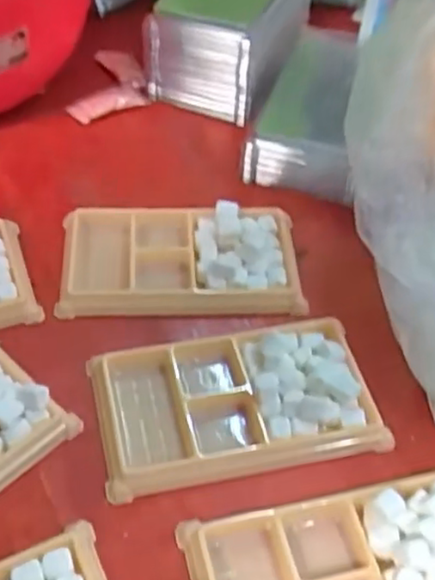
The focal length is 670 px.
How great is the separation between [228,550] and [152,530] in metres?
0.03

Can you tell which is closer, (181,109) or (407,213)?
(407,213)

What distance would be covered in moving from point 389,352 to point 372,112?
0.12m

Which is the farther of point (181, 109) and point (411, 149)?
point (181, 109)

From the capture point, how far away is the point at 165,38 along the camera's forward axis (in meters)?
0.45

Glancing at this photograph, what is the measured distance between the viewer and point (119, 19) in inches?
20.88

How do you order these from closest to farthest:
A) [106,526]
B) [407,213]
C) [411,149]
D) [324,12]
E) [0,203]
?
[106,526] → [407,213] → [411,149] → [0,203] → [324,12]

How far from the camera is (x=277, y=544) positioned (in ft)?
0.93

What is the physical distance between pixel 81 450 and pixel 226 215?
0.16 m

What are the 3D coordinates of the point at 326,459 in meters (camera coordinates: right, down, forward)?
(0.051, 0.080, 0.316)

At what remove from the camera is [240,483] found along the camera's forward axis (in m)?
0.31

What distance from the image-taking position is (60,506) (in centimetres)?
29.6

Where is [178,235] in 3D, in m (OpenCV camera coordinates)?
(-0.024, -0.033, 0.407)

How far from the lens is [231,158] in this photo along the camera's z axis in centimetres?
45.4

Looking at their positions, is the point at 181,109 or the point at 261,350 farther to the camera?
the point at 181,109

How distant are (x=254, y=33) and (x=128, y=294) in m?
0.20

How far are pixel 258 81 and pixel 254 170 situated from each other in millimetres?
66

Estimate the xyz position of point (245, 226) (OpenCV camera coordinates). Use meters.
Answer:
(0.016, -0.036, 0.392)

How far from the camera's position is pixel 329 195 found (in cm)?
42.8

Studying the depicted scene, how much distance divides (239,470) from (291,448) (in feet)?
0.09

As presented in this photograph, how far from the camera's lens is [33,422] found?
1.024 feet

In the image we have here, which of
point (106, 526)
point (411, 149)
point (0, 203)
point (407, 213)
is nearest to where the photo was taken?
point (106, 526)

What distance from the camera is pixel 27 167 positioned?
0.44 metres
